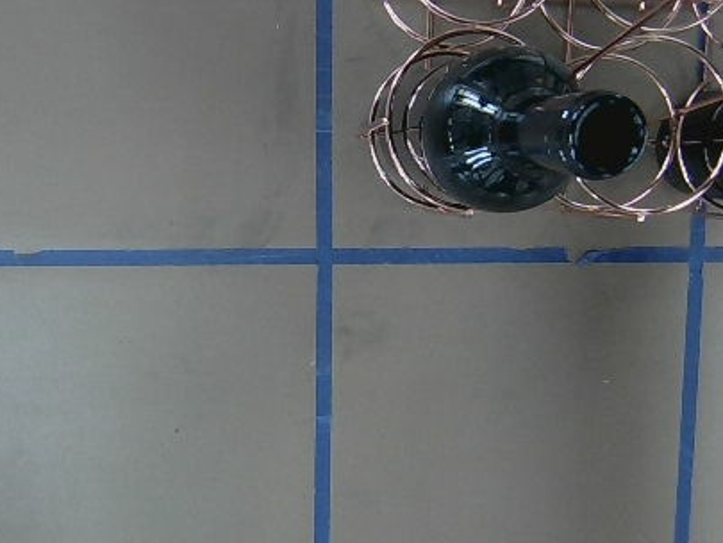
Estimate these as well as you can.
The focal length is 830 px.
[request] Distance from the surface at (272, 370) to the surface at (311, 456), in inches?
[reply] It comes to 2.4 inches.
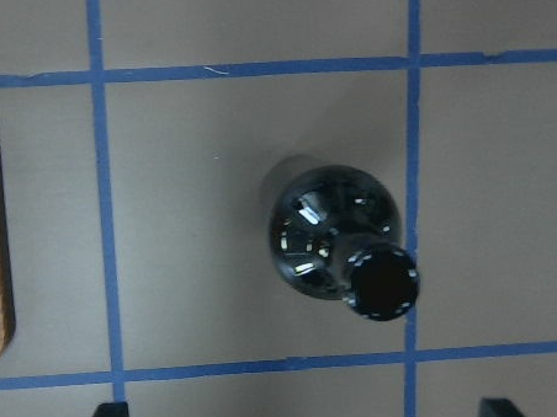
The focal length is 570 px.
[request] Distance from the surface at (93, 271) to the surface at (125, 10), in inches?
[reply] It comes to 8.0 inches.
